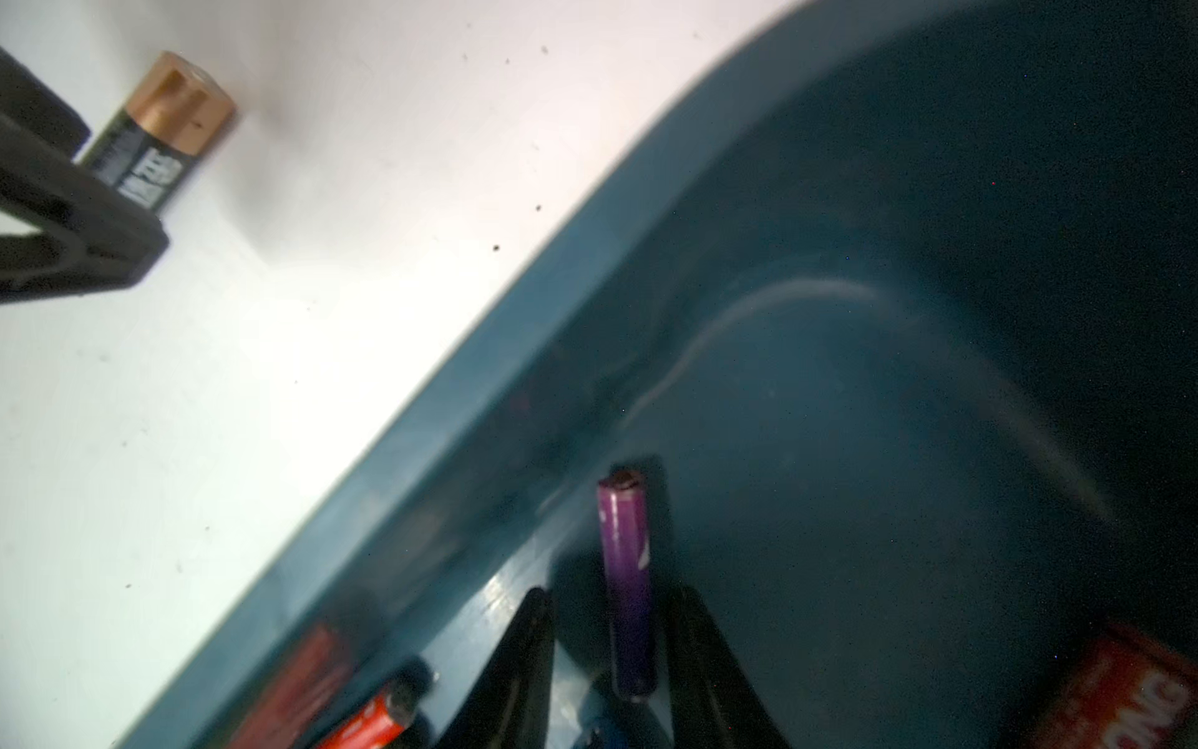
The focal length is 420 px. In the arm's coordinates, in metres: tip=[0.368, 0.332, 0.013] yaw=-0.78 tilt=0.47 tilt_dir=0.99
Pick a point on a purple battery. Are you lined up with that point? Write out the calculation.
Purple battery: pixel (626, 569)
Going straight down, the gripper lands at: (603, 612)
Offset right in the picture ≈ 0.005 m
Offset up in the picture ≈ 0.012 m
Picture right, in the arm's axes = (cos(yaw), sin(yaw)) = (cos(-0.78), sin(-0.78)) = (0.711, -0.703)
Picture up, in the arm's axes = (-sin(yaw), cos(yaw)) = (0.703, 0.711)
Move = offset right * picture right + offset up * picture up = 0.005 * (0.711, -0.703) + 0.012 * (0.703, 0.711) = (0.012, 0.005) m
New position = tip + move = (0.368, 0.332) + (0.012, 0.005) = (0.380, 0.337) m
Length of the move = sqrt(0.012^2 + 0.005^2) = 0.013 m
Lined up (within 0.02 m)? 0.013 < 0.02, so yes
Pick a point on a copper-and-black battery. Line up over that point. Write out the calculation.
Copper-and-black battery: pixel (163, 138)
Going straight down, the gripper lands at: (603, 612)
Offset right in the picture ≈ -0.100 m
Offset up in the picture ≈ 0.098 m
Picture right, in the arm's axes = (cos(yaw), sin(yaw)) = (cos(-0.78), sin(-0.78)) = (0.711, -0.703)
Picture up, in the arm's axes = (-sin(yaw), cos(yaw)) = (0.703, 0.711)
Move = offset right * picture right + offset up * picture up = -0.100 * (0.711, -0.703) + 0.098 * (0.703, 0.711) = (-0.002, 0.140) m
New position = tip + move = (0.368, 0.332) + (-0.002, 0.140) = (0.366, 0.472) m
Length of the move = sqrt((-0.002)^2 + 0.140^2) = 0.140 m
Lined up before moving (within 0.02 m)? 0.140 >= 0.02, so no
